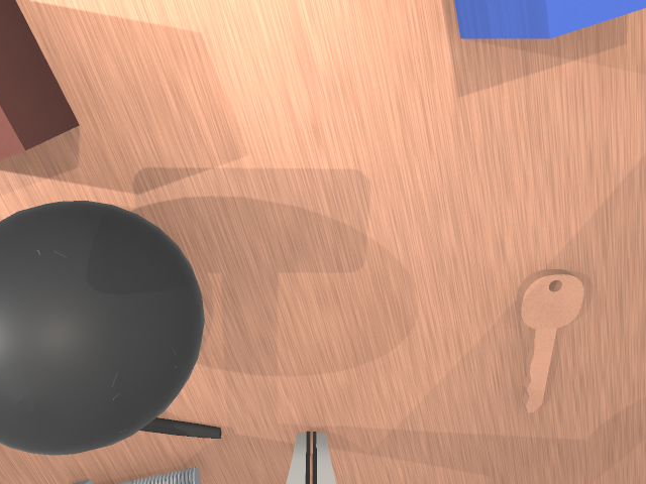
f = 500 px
The ball near (66, 328) is how far from the spot at pixel (626, 340)?
A: 17 cm B: 10 cm
A
which one closer to camera, the ball near (66, 328) or the key near (544, 323)?
A: the key B: the ball
B
distance from camera to the spot at pixel (608, 39)?
A: 13 cm B: 8 cm
A
Depth reading at the spot at pixel (431, 117)?
A: 8 cm B: 13 cm C: 23 cm
B
